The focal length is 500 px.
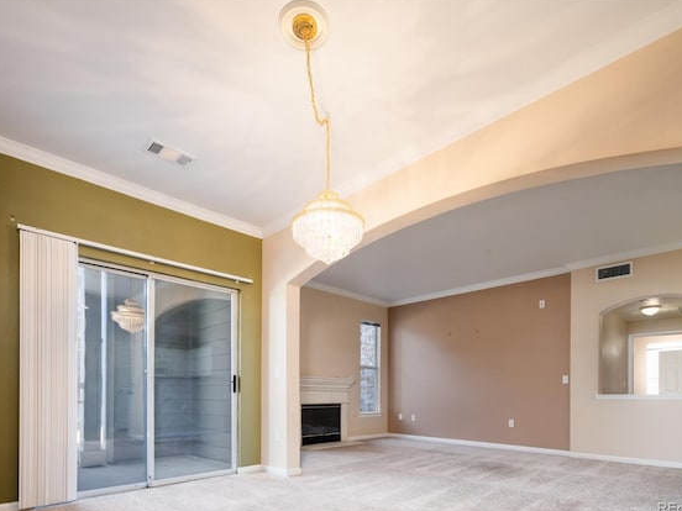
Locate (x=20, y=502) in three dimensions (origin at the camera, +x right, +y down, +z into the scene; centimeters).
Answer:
(-246, 190, 383)

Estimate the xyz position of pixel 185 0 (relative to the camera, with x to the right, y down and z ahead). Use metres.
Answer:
(-0.81, -1.33, 2.61)

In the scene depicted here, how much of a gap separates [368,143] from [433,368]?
21.4 ft

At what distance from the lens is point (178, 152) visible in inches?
169

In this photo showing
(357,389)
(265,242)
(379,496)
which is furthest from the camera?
(357,389)

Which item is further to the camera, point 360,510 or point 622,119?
point 360,510

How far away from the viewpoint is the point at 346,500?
4.54 metres

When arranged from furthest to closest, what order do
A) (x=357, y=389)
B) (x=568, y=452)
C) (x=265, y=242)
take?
(x=357, y=389), (x=568, y=452), (x=265, y=242)

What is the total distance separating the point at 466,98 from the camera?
3.55 m

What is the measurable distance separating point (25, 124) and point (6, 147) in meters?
0.42

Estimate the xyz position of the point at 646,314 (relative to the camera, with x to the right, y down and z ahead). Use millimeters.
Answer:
(5457, 1047, 8877)

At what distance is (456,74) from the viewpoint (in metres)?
3.27

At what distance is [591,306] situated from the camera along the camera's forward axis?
763 centimetres

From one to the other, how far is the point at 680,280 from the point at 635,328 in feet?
11.4

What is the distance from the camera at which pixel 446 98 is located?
355cm

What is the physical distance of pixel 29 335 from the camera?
13.3 feet

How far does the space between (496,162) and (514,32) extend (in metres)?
1.06

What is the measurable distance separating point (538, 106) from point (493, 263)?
14.8ft

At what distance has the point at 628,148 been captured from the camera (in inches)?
118

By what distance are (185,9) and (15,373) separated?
3138 millimetres

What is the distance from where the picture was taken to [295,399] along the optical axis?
5.81 m

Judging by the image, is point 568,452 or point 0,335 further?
point 568,452

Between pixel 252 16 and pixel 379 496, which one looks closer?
pixel 252 16
